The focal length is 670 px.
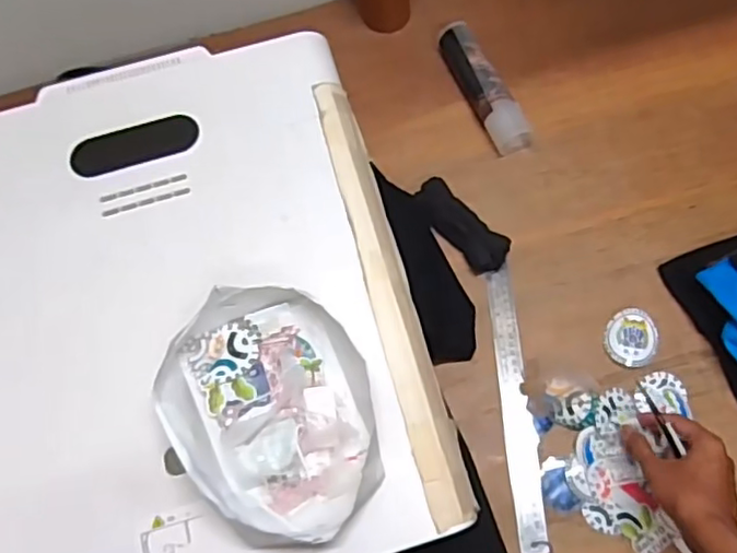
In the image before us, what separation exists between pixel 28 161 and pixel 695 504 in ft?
2.24

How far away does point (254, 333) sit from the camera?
0.58 meters

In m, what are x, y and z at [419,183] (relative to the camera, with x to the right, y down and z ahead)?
(0.062, -0.110, 0.794)

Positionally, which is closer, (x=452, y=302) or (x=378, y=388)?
(x=378, y=388)

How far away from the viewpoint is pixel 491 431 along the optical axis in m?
0.71

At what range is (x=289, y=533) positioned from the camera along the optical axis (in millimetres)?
488

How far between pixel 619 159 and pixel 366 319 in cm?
41.6

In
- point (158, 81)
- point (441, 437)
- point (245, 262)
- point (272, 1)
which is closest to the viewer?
point (441, 437)

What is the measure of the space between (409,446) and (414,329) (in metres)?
0.10

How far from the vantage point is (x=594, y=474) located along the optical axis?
0.67 meters

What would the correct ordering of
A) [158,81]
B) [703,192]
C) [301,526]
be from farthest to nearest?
1. [703,192]
2. [158,81]
3. [301,526]

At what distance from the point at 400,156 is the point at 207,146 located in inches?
9.56

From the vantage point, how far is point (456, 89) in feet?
2.80

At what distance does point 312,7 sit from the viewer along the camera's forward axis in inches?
37.10

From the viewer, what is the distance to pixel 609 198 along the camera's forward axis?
77.8cm

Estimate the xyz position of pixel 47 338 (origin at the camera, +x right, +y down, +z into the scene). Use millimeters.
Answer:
(-279, 54, 615)

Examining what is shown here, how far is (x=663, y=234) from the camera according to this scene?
2.483 ft

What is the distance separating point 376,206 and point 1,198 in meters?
0.35

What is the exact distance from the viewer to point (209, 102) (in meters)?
0.68

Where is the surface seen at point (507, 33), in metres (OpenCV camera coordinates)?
(0.190, -0.328, 0.902)

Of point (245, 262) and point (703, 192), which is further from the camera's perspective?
point (703, 192)

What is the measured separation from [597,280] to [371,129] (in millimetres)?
326
